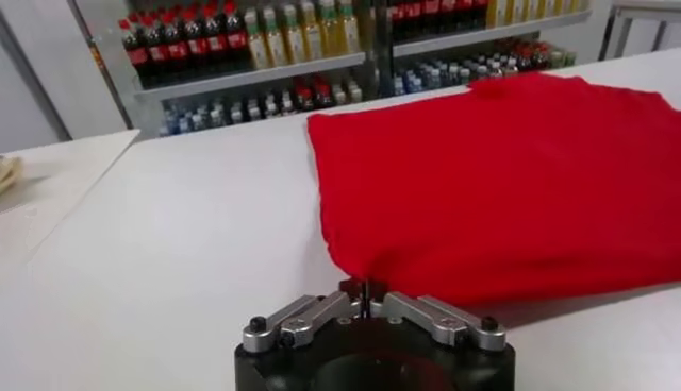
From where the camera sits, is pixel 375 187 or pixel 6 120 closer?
pixel 375 187

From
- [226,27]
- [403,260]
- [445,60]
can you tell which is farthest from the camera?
[445,60]

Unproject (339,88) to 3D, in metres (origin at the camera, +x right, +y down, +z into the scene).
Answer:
(-0.004, -0.482, 1.506)

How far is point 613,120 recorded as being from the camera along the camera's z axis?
1.483ft

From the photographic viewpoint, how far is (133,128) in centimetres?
127.4

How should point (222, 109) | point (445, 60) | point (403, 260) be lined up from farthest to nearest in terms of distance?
point (445, 60) > point (222, 109) > point (403, 260)

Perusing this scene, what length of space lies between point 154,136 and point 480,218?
4.629 feet

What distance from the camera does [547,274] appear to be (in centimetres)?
25.5

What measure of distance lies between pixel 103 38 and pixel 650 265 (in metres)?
1.496

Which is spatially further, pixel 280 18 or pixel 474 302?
pixel 280 18

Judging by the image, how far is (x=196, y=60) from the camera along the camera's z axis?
1.291m

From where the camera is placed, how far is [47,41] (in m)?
1.695

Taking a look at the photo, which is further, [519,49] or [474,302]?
[519,49]

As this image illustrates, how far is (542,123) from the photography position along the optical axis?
1.542 ft

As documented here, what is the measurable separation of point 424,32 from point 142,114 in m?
1.148

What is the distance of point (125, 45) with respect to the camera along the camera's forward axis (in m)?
1.232

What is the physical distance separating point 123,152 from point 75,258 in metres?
0.306

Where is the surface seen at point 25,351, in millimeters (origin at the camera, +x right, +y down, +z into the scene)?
(-254, 120, 280)

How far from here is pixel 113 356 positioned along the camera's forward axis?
265 mm

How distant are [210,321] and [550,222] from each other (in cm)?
29.8

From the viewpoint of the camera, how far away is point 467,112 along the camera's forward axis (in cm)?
53.0

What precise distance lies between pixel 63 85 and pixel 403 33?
1739 mm

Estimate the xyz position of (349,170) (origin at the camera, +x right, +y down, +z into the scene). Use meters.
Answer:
(0.010, -0.036, 0.420)
